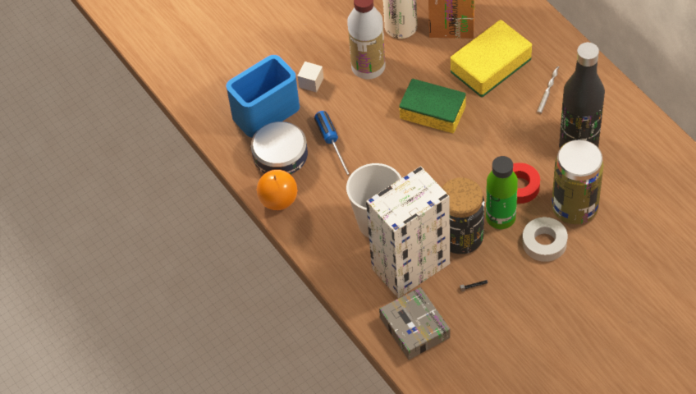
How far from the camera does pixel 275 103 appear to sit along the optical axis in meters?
2.583

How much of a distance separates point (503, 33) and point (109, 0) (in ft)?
2.158

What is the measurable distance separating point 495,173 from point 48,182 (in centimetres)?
138.3

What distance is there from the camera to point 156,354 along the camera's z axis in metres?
3.258

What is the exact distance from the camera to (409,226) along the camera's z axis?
7.571 feet

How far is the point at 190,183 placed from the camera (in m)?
3.479

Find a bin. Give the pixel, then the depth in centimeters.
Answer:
(263, 94), 255.9 centimeters

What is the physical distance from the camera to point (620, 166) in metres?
2.545

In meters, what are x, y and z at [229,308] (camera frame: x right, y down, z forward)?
(-0.233, 0.218, 3.306)

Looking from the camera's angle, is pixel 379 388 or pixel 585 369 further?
pixel 379 388

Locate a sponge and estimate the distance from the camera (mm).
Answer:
[432,105], 2587 mm

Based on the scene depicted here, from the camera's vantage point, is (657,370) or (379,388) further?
(379,388)

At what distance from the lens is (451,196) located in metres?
2.396

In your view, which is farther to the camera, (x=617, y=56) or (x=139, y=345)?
(x=139, y=345)

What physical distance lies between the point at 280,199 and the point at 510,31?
1.543 ft

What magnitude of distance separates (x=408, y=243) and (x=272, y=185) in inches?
10.33

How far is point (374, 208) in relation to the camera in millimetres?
2312

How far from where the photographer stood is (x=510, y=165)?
7.849 feet

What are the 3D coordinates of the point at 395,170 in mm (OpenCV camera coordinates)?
(69, -39, 2446)
